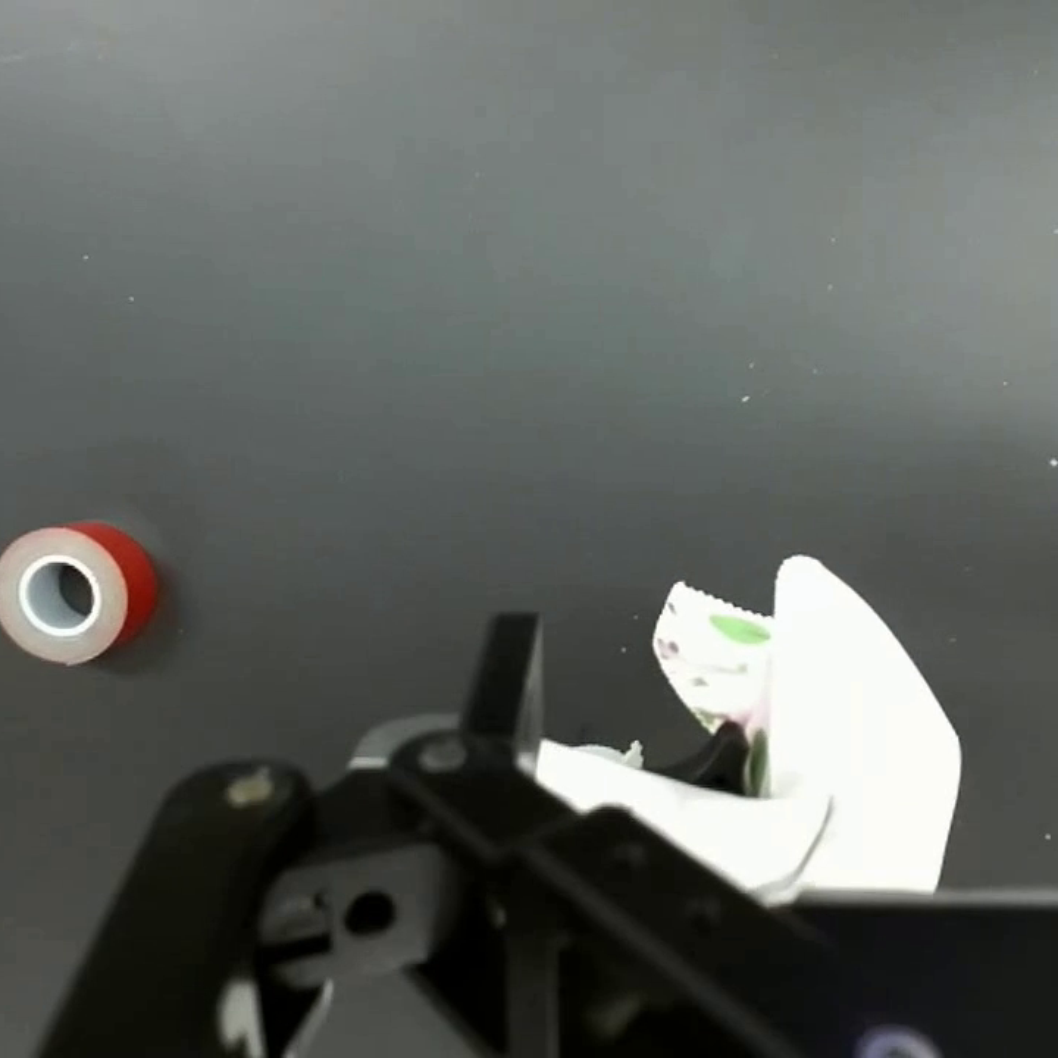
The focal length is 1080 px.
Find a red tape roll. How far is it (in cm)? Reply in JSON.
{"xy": [75, 575], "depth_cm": 42.9}
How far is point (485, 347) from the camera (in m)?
0.42
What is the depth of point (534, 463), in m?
0.42
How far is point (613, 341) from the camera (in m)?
0.41
